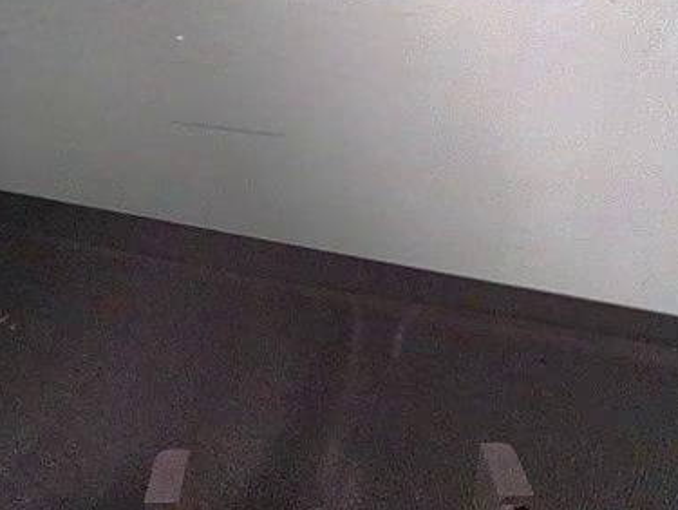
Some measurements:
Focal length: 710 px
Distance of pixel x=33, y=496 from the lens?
268 mm.
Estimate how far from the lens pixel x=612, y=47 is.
610 mm.
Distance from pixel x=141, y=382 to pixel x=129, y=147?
499 mm.
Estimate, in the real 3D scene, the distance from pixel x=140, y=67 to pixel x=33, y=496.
537 mm.
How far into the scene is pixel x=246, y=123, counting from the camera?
719 mm.
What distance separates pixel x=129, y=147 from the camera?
763 mm.
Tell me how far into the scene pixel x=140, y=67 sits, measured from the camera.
714 mm.
